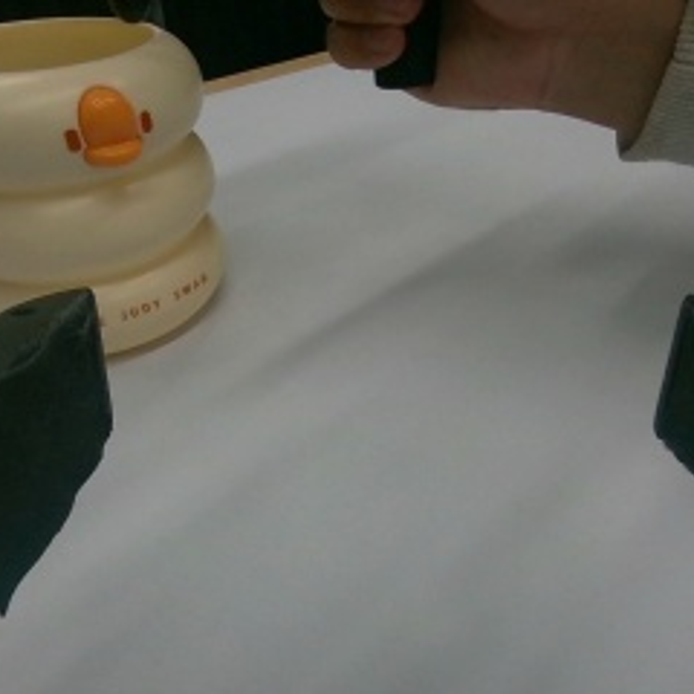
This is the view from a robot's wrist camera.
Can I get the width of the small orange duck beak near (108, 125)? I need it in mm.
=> I'd estimate 15 millimeters.
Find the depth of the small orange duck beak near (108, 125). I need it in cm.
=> The camera is 18.0 centimeters from the small orange duck beak near (108, 125).
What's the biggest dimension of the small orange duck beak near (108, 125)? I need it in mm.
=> Best guess, 22 millimeters.
